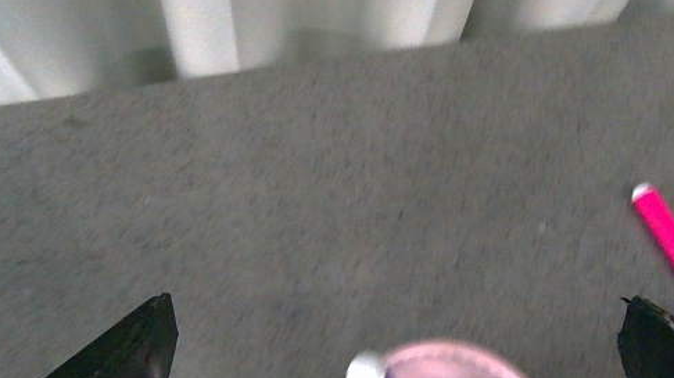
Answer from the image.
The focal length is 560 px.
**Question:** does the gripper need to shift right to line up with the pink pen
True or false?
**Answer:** True.

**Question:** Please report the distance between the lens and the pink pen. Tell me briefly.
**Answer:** I'd estimate 37.4 centimeters.

